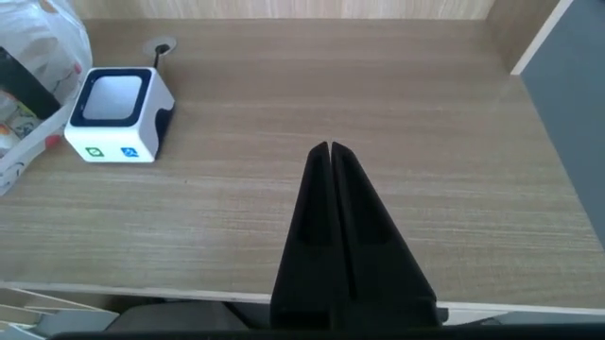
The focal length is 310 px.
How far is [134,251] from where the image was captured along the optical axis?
1.127 feet

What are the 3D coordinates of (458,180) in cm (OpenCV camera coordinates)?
(20.0, 1.7, 38.8)

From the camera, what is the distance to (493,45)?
52.6cm

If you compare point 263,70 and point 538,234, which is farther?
point 263,70

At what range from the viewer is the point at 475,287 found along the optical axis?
1.041 feet

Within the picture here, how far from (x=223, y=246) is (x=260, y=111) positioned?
0.206 m

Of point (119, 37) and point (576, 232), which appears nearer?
point (576, 232)

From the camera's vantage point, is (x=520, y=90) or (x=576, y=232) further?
(x=520, y=90)

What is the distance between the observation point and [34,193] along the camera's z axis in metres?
0.386

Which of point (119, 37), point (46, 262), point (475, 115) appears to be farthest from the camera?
point (119, 37)

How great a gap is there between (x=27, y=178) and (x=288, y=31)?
0.458 metres

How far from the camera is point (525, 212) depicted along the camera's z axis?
0.362 meters

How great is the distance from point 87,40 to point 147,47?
10.6 centimetres

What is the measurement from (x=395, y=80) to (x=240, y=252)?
13.87 inches

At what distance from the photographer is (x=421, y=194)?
1.242 ft

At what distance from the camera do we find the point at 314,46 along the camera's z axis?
53.8cm

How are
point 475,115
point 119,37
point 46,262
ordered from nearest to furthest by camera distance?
point 46,262, point 475,115, point 119,37

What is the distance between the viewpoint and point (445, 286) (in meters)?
0.319

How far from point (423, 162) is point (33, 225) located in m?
0.489

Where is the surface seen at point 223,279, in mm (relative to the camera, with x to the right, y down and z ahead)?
(-83, 119, 327)

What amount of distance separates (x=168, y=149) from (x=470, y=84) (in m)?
0.466

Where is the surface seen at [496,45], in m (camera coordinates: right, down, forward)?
(0.333, -0.208, 0.520)

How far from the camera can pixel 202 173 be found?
0.397m
